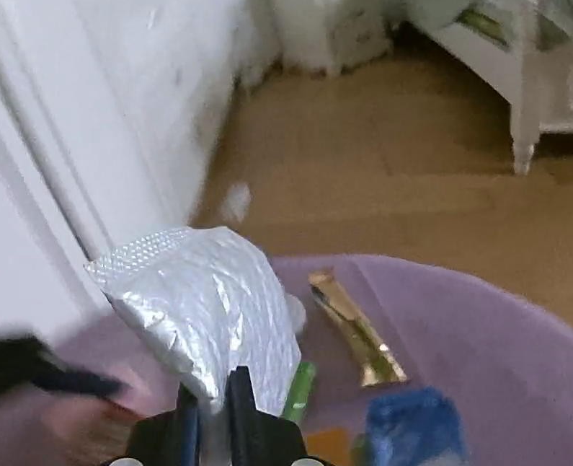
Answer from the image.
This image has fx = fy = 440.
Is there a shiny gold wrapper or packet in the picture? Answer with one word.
Yes
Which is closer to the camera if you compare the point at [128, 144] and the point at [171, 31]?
The point at [128, 144].
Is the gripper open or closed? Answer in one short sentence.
The gripper is closed on a silvery pouch.
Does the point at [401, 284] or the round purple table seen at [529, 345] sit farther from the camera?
The point at [401, 284].
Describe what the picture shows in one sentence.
A dark gripper holds a silvery bubble-wrap-like pouch above a rounded purple surface with a gold packet and other small colourful items on it, with a wooden floor and white furniture behind.
